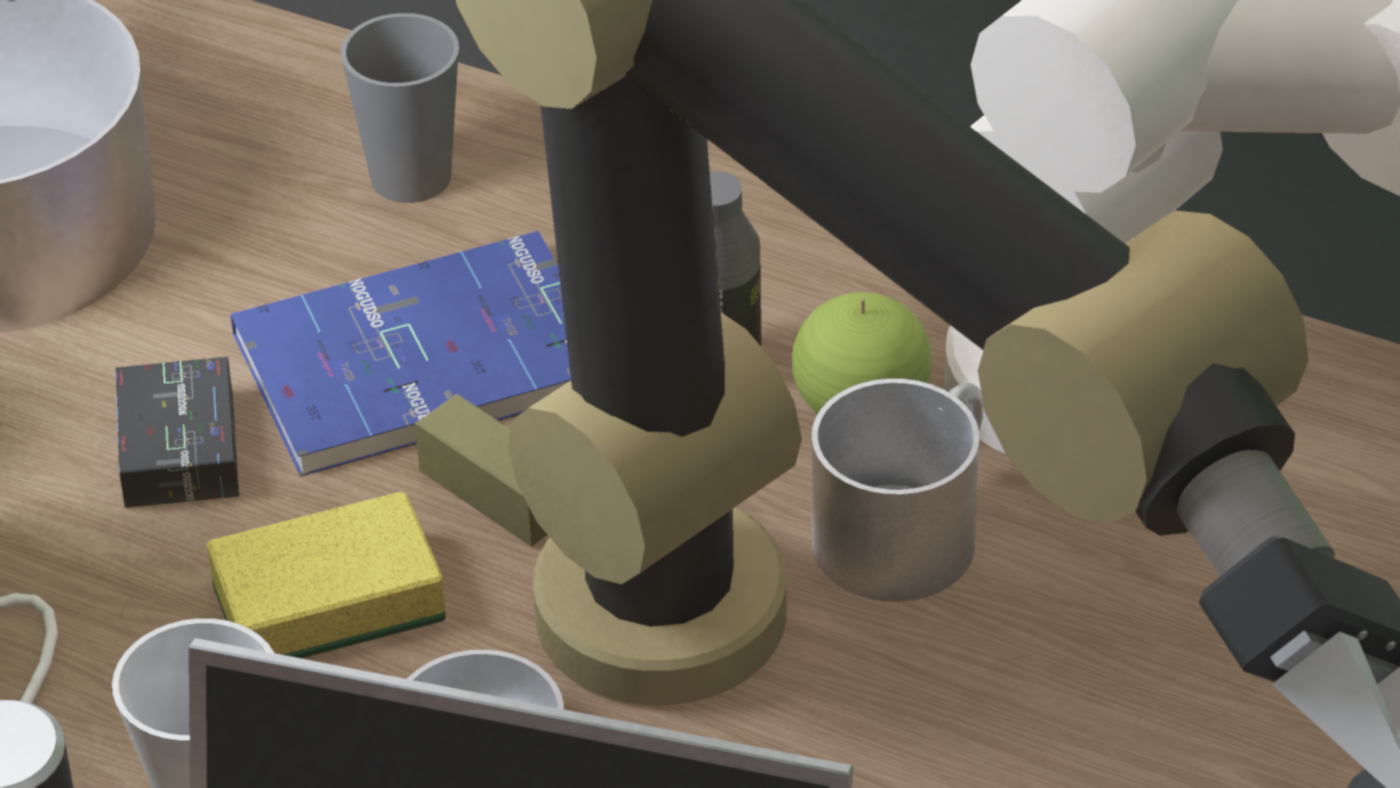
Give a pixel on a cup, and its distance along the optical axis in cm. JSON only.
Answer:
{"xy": [404, 102], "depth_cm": 245.4}

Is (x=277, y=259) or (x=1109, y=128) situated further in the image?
(x=277, y=259)

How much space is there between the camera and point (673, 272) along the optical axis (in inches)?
80.61

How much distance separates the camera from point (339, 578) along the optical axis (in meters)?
2.235

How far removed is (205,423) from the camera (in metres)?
2.335

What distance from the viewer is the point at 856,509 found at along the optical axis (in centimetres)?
222.1

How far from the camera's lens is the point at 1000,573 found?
7.468ft

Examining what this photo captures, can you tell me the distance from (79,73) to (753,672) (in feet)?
2.046

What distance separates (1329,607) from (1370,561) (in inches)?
19.68

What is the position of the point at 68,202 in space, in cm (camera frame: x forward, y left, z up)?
(239.5, 36.8, 11.2)

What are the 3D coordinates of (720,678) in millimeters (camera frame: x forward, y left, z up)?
(2201, -11, -153)

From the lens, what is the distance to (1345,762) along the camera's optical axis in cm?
216.9

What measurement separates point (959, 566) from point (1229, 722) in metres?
0.178

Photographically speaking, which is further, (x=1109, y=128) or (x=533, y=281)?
(x=533, y=281)

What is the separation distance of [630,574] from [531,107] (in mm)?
532

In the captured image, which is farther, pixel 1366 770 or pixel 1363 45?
pixel 1363 45

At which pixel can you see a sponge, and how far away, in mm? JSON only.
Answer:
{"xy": [330, 577], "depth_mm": 2235}

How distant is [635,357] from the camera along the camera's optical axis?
207.6 cm

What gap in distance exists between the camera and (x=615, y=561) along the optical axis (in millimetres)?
2140
